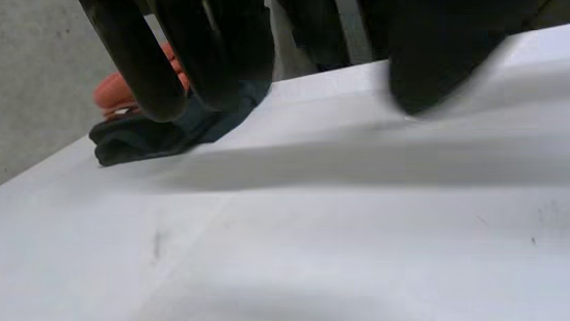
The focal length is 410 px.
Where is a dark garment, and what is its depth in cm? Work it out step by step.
Position in the image: (132, 138)
Edges: (95, 151), (259, 103)
Apparent size = √((259 − 95)² + (151 − 103)²) = 171 px
Real size ≈ 23.5 cm
Depth = focal length × real size ÷ apparent size = 410 × 23.5 ÷ 171 = 56.3 cm
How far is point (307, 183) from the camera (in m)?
0.340
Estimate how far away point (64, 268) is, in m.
0.340
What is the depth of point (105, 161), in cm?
55.8
